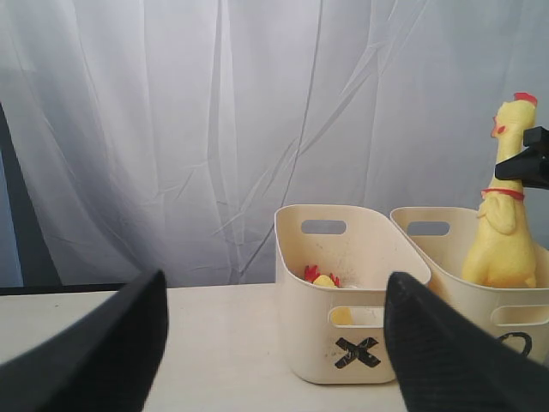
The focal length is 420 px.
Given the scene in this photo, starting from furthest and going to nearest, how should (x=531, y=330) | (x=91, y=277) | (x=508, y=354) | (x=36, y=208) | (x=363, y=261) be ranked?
(x=91, y=277)
(x=36, y=208)
(x=363, y=261)
(x=531, y=330)
(x=508, y=354)

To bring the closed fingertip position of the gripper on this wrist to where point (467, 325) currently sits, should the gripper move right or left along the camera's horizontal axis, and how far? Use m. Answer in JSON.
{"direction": "right", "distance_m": 0.038}

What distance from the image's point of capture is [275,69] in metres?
0.742

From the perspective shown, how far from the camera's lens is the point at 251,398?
1.641ft

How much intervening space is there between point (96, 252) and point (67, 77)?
0.396m

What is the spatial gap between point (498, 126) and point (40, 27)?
0.724 m

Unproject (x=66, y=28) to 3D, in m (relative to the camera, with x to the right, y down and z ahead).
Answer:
(-0.345, -0.263, 0.712)

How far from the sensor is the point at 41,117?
0.793m

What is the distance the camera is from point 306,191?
0.838 meters

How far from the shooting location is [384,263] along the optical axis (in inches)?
25.34

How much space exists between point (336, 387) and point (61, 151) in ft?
2.132

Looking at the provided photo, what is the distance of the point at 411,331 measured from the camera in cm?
9.9

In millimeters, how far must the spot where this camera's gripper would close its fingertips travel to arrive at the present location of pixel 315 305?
372

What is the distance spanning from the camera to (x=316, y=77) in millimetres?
756

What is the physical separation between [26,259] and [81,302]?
44.0 centimetres

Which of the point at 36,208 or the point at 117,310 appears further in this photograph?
the point at 36,208

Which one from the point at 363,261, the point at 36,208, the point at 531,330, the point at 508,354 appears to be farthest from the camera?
the point at 36,208

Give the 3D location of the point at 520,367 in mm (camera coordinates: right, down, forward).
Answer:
(42, 31, 73)

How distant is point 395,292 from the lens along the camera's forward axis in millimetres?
109

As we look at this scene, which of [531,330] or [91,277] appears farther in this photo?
[91,277]

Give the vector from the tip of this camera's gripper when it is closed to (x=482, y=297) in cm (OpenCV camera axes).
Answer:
(23.0, 9.1, 35.3)

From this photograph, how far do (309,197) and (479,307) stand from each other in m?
0.415

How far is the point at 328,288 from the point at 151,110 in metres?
0.478

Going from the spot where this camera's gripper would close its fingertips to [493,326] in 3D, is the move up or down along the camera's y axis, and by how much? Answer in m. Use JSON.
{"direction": "down", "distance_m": 0.127}

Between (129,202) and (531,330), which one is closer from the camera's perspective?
(531,330)

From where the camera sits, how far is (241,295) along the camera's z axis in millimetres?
695

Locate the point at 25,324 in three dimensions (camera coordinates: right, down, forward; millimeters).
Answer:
(-348, 192, 598)
